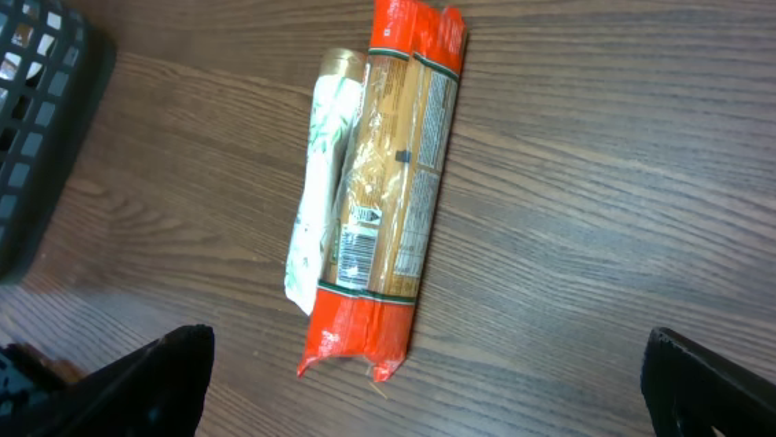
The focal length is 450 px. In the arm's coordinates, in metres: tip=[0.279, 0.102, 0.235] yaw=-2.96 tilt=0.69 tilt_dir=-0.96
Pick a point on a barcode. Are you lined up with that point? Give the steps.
Barcode: at (356, 237)
Where the gripper would land, going straight down: (537, 297)
Error right in the image ≈ -0.121 m
Error up in the image ≈ 0.042 m
Image right, in the arm's axes = (cos(yaw), sin(yaw)) = (cos(-2.96), sin(-2.96)) = (-0.984, -0.181)
Image up, in the arm's axes = (-sin(yaw), cos(yaw)) = (0.181, -0.984)
Move = error right × image right + error up × image up = -0.121 × (-0.984, -0.181) + 0.042 × (0.181, -0.984) = (0.127, -0.019) m
New position = tip + move = (0.279, 0.102) + (0.127, -0.019) = (0.406, 0.083) m
Length of the move = √(0.127² + (-0.019)²) = 0.128 m
Lined up (within 0.02 m)? 0.128 ≥ 0.02, so no
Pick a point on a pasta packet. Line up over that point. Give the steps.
Pasta packet: at (390, 182)
Where the gripper would land, going straight down: (537, 297)
Error right in the image ≈ -0.100 m
Error up in the image ≈ 0.083 m
Image right, in the arm's axes = (cos(yaw), sin(yaw)) = (cos(-2.96), sin(-2.96)) = (-0.984, -0.181)
Image up, in the arm's axes = (-sin(yaw), cos(yaw)) = (0.181, -0.984)
Move = error right × image right + error up × image up = -0.100 × (-0.984, -0.181) + 0.083 × (0.181, -0.984) = (0.113, -0.064) m
New position = tip + move = (0.279, 0.102) + (0.113, -0.064) = (0.392, 0.038) m
Length of the move = √(0.113² + (-0.064)²) = 0.130 m
Lined up to begin with (within 0.02 m)? 0.130 ≥ 0.02, so no
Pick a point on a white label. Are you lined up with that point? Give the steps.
White label: at (420, 208)
Where the gripper would land, going straight down: (537, 297)
Error right in the image ≈ -0.083 m
Error up in the image ≈ 0.066 m
Image right, in the arm's axes = (cos(yaw), sin(yaw)) = (cos(-2.96), sin(-2.96)) = (-0.984, -0.181)
Image up, in the arm's axes = (-sin(yaw), cos(yaw)) = (0.181, -0.984)
Move = error right × image right + error up × image up = -0.083 × (-0.984, -0.181) + 0.066 × (0.181, -0.984) = (0.094, -0.050) m
New position = tip + move = (0.279, 0.102) + (0.094, -0.050) = (0.373, 0.052) m
Length of the move = √(0.094² + (-0.050)²) = 0.106 m
Lined up (within 0.02 m)? 0.106 ≥ 0.02, so no
